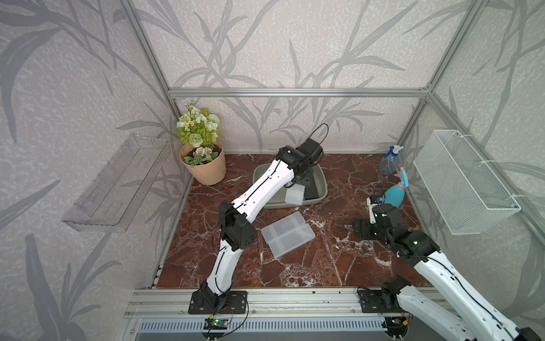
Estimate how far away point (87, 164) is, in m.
0.603
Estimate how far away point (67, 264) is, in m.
0.548
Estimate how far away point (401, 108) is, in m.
1.054
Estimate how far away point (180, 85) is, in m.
0.954
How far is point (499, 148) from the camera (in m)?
0.669
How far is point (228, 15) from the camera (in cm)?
75.6
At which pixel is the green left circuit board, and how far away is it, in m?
(209, 323), 0.719 m
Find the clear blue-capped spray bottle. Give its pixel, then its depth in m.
(388, 165), 1.164 m
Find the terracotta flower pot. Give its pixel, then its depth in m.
(213, 171), 0.959 m
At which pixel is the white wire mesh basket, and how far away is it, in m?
(472, 201), 0.619 m
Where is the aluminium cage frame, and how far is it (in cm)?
(140, 302), 76.3 cm
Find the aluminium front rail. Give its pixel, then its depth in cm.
(263, 304), 75.7 cm
